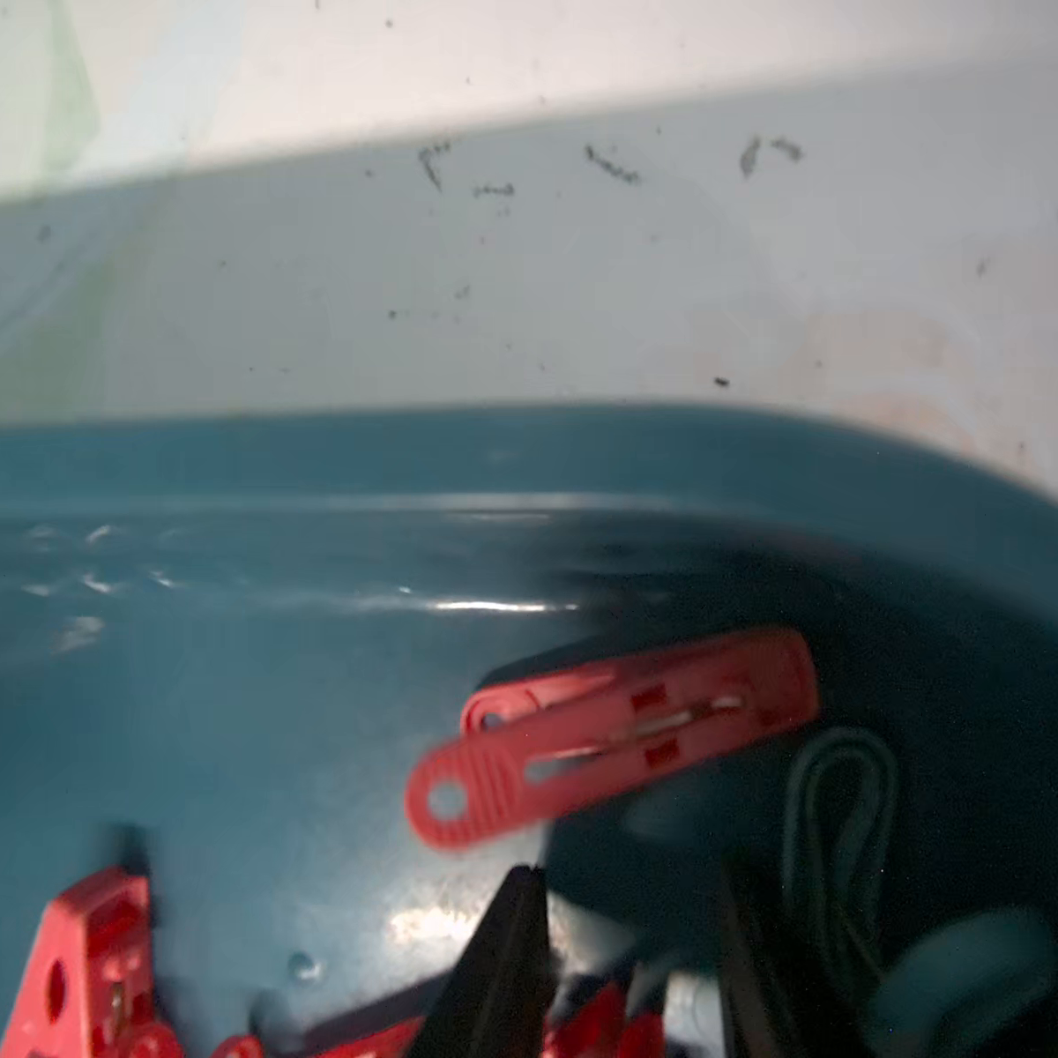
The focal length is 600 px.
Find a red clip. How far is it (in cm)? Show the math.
Position in the image: (617, 721)
Edge pixels: (406, 789), (811, 661)
Apparent size = √((811 - 406)² + (789 - 661)²) = 425 px
Real size ≈ 7.2 cm
Depth = focal length · real size / apparent size = 600 · 7.2 / 425 = 10.2 cm
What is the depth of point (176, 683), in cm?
11.2
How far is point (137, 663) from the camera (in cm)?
11.3
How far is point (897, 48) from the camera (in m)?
0.091
